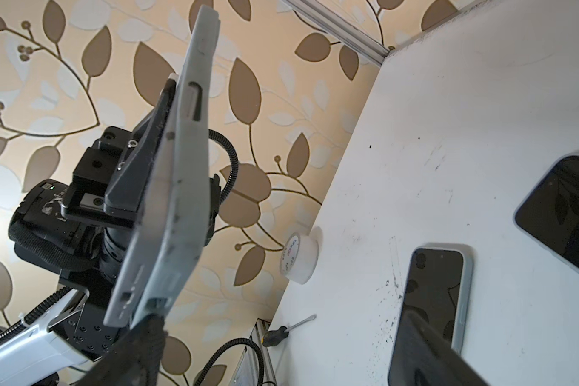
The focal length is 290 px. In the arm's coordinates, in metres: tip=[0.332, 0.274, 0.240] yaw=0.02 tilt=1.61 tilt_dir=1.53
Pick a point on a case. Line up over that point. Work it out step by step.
Case: at (170, 183)
Going straight down, the gripper lands at: (276, 329)
Error right in the picture ≈ 0.027 m (as if seen from straight overhead; perspective puts the point's pixel left of the landing spot)
Error up in the picture ≈ 0.002 m
Picture right, in the arm's axes = (cos(yaw), sin(yaw)) = (cos(0.02), sin(0.02)) = (1.000, 0.020)
Picture up, in the arm's axes = (-sin(yaw), cos(yaw)) = (-0.020, 1.000)
Move = error right · picture right + error up · picture up = 0.027 · (1.000, 0.020) + 0.002 · (-0.020, 1.000) = (0.027, 0.003) m
New position = tip + move = (0.332, 0.274) + (0.027, 0.003) = (0.359, 0.277) m
Length of the move = √(0.027² + 0.003²) = 0.027 m
Lined up before moving (within 0.02 m)? 0.027 ≥ 0.02, so no
